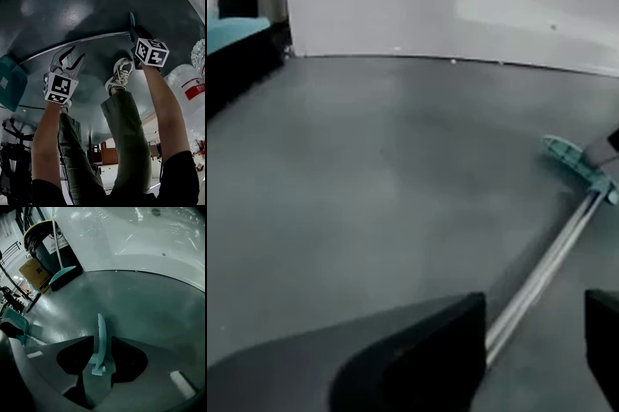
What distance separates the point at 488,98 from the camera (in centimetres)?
38.5

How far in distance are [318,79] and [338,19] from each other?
0.11 meters

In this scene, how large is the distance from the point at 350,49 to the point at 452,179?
33.9 cm

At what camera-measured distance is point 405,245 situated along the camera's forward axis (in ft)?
0.79

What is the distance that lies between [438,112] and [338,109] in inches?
5.26

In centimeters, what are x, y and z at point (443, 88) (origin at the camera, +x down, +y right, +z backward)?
(-18.5, 3.8, -40.1)

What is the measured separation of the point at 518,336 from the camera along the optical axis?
0.599 ft

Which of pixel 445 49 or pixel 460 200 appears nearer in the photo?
pixel 460 200

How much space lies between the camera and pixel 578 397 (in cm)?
14.7

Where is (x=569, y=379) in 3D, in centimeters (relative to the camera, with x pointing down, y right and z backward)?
(13.5, 9.9, -15.6)

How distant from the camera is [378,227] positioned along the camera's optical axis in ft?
0.83

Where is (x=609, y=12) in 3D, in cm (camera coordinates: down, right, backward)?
(-42.0, 37.5, -35.9)

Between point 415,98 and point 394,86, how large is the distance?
4.7cm

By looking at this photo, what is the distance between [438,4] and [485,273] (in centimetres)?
43.5

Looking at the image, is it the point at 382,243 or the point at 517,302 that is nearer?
the point at 517,302

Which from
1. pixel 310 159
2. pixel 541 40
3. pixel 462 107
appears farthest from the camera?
pixel 541 40

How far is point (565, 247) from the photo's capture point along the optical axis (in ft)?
0.72

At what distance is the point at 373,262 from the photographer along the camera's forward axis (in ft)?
0.76

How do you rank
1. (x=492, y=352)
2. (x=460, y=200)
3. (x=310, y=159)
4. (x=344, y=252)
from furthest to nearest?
(x=310, y=159) → (x=460, y=200) → (x=344, y=252) → (x=492, y=352)

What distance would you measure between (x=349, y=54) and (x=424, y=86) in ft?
0.56

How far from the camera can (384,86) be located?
1.315 ft

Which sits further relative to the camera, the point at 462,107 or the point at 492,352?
the point at 462,107

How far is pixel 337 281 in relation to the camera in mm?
224
